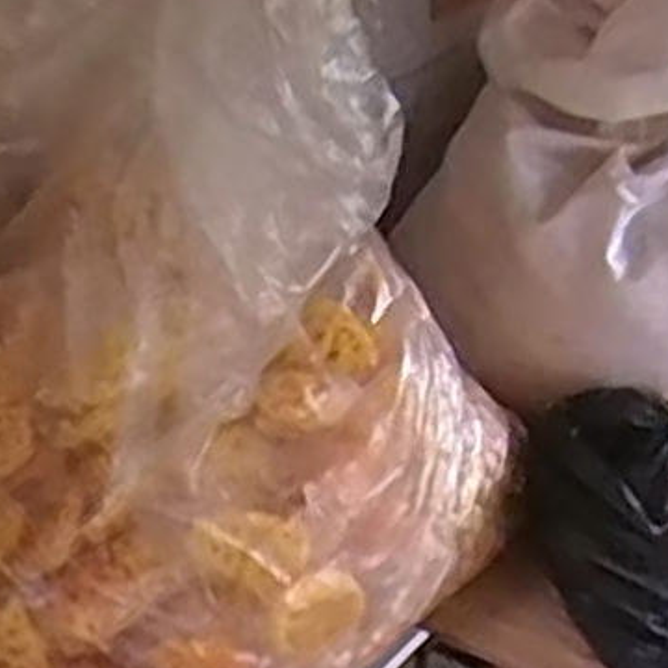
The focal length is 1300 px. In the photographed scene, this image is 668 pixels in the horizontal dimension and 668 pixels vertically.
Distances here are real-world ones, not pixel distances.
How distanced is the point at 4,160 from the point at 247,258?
0.981 ft

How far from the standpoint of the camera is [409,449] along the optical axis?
72.0cm

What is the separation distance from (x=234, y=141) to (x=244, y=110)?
1.8 cm

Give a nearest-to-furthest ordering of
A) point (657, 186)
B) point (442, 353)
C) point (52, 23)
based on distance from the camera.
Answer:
point (52, 23)
point (442, 353)
point (657, 186)

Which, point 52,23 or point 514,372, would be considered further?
point 514,372

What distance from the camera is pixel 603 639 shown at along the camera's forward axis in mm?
843

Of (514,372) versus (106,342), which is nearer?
(106,342)

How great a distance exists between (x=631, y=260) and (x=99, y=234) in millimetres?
392

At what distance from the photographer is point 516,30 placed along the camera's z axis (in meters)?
1.02

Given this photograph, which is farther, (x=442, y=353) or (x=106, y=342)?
(x=442, y=353)

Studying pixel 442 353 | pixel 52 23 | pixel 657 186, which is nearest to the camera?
pixel 52 23

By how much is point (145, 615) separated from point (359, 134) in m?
0.27

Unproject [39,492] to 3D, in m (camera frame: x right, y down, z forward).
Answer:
(-0.162, 0.089, 0.743)

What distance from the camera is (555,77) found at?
99.0 centimetres

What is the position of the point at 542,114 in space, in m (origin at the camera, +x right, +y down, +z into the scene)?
(0.163, -0.171, 1.008)

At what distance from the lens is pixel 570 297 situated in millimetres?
929

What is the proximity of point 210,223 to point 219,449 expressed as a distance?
0.14 meters

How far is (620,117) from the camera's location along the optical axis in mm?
990

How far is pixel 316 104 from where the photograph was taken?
2.023 ft

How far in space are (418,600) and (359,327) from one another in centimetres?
18.1

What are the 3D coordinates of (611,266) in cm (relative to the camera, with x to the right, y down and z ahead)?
(19.8, -4.8, 91.7)

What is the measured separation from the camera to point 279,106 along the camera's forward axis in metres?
0.61

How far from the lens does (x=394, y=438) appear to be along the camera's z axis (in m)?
0.71
